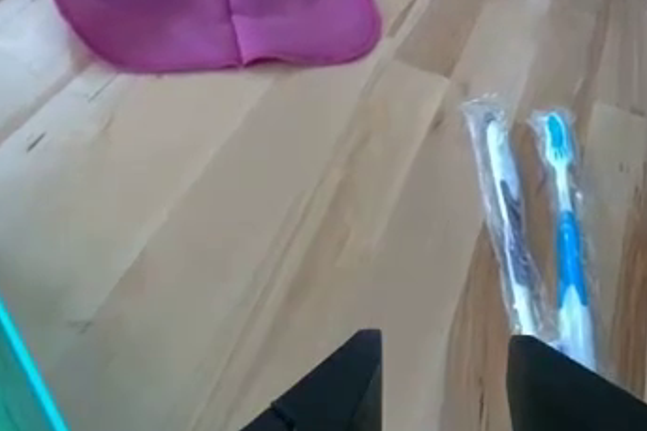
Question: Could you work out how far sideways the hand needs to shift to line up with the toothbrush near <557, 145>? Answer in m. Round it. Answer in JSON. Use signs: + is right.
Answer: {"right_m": 0.08}

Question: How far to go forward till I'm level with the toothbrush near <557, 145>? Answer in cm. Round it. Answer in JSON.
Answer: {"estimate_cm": 24}

